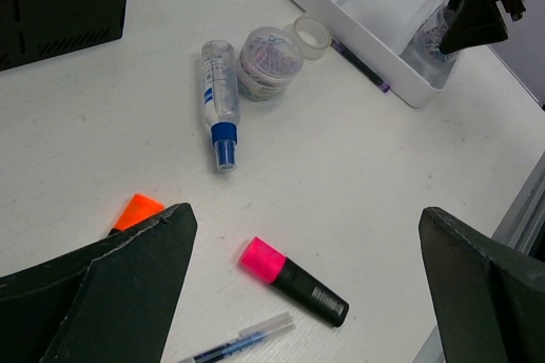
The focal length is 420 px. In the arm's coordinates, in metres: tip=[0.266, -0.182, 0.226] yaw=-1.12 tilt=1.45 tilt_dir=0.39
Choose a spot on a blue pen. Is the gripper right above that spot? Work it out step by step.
Blue pen: pixel (222, 349)
Spot straight below the gripper: (187, 319)
Error right in the picture ≈ 0.028 m
Error up in the picture ≈ -0.020 m
Picture right, in the arm's axes = (cos(yaw), sin(yaw)) = (cos(-1.12), sin(-1.12)) = (0.436, -0.900)
Picture up, in the arm's axes = (-sin(yaw), cos(yaw)) = (0.900, 0.436)
Move = error right × picture right + error up × picture up = 0.028 × (0.436, -0.900) + (-0.020) × (0.900, 0.436) = (-0.006, -0.034) m
Target = tip + move = (0.266, -0.182) + (-0.006, -0.034) = (0.260, -0.216) m
Length of the move = √((-0.006)² + (-0.034)²) = 0.035 m
Lined up (within 0.02 m)? 0.035 ≥ 0.02, so no
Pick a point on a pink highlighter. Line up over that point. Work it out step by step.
Pink highlighter: pixel (294, 281)
Spot straight below the gripper: (187, 319)
Error right in the picture ≈ 0.079 m
Error up in the picture ≈ 0.036 m
Picture right, in the arm's axes = (cos(yaw), sin(yaw)) = (cos(-1.12), sin(-1.12)) = (0.436, -0.900)
Picture up, in the arm's axes = (-sin(yaw), cos(yaw)) = (0.900, 0.436)
Move = error right × picture right + error up × picture up = 0.079 × (0.436, -0.900) + 0.036 × (0.900, 0.436) = (0.067, -0.055) m
Target = tip + move = (0.266, -0.182) + (0.067, -0.055) = (0.333, -0.237) m
Length of the move = √(0.067² + (-0.055)²) = 0.087 m
Already lined up (within 0.02 m)? 0.087 ≥ 0.02, so no
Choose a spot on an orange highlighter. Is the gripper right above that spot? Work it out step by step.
Orange highlighter: pixel (136, 210)
Spot straight below the gripper: (187, 319)
Error right in the picture ≈ -0.054 m
Error up in the picture ≈ 0.070 m
Picture right, in the arm's axes = (cos(yaw), sin(yaw)) = (cos(-1.12), sin(-1.12)) = (0.436, -0.900)
Picture up, in the arm's axes = (-sin(yaw), cos(yaw)) = (0.900, 0.436)
Move = error right × picture right + error up × picture up = -0.054 × (0.436, -0.900) + 0.070 × (0.900, 0.436) = (0.039, 0.079) m
Target = tip + move = (0.266, -0.182) + (0.039, 0.079) = (0.305, -0.103) m
Length of the move = √(0.039² + 0.079²) = 0.088 m
Lined up (within 0.02 m)? 0.088 ≥ 0.02, so no
